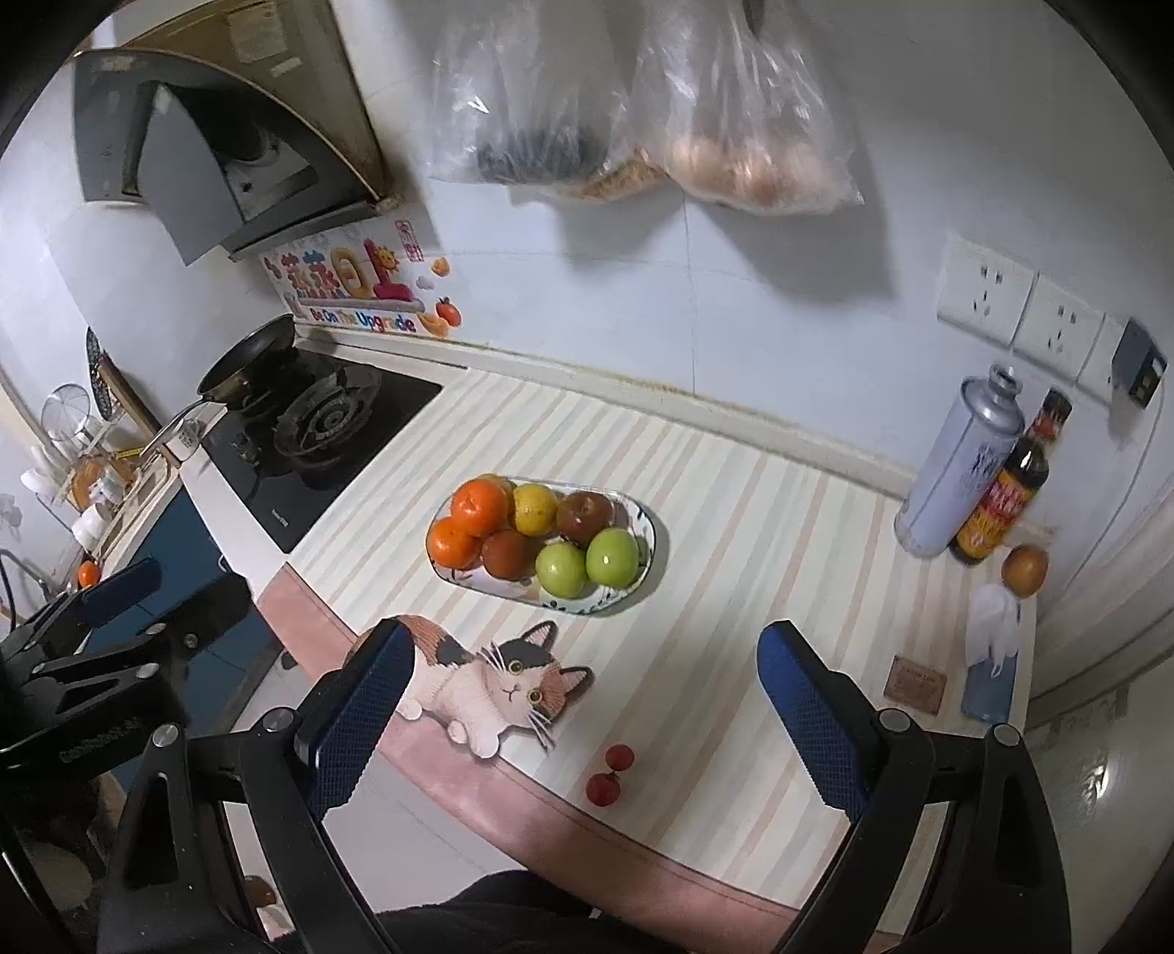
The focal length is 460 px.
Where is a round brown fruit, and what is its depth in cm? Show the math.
Position in the image: (585, 511)
Opposite edges: (562, 536), (603, 495)
Span in pixels = √((603 − 562)² + (536 − 495)²) = 58 px
True span ≈ 6.2 cm
Distance = focal length × true span / span in pixels = 460 × 6.2 / 58 = 49.2 cm
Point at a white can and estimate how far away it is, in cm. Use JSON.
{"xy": [935, 498], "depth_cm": 37.1}
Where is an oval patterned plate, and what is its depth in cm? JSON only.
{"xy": [633, 518], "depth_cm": 51.8}
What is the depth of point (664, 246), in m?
0.43
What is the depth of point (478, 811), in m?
0.36
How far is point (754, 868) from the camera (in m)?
0.29
